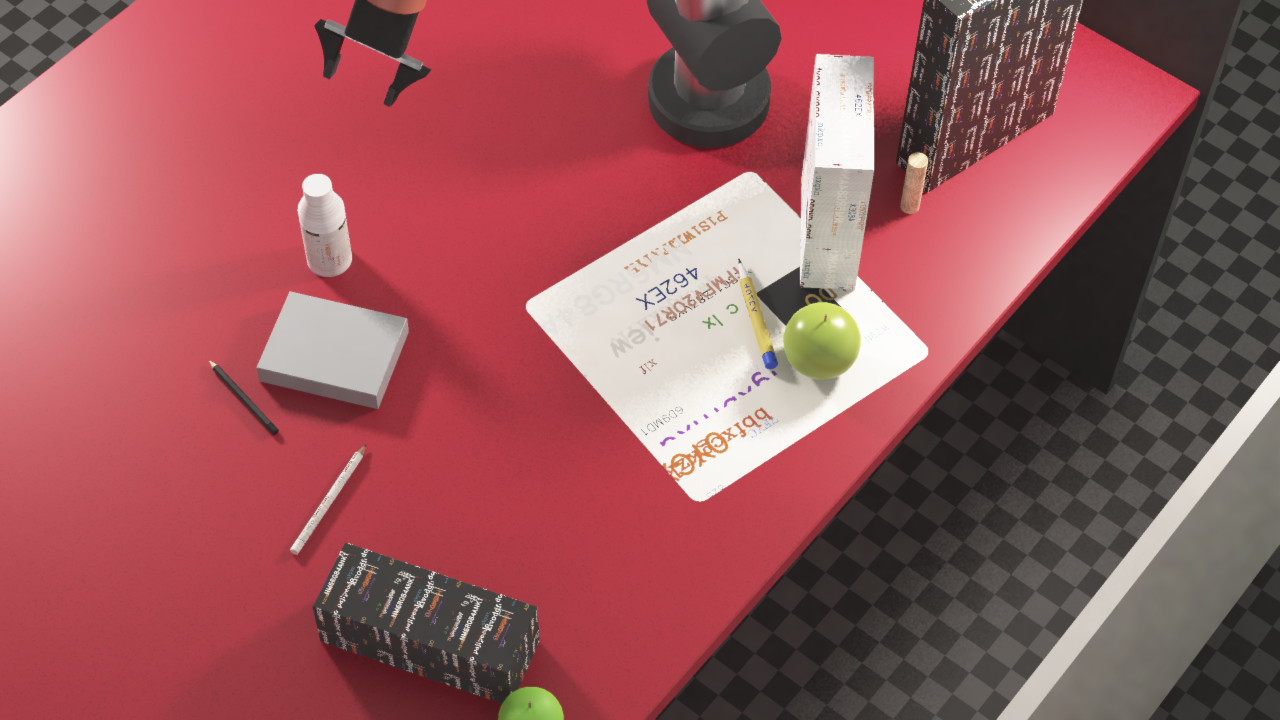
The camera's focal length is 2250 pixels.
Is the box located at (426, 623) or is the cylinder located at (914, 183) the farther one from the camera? The cylinder
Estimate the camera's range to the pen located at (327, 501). ~2.25m
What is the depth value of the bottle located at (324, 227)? ~2.34m
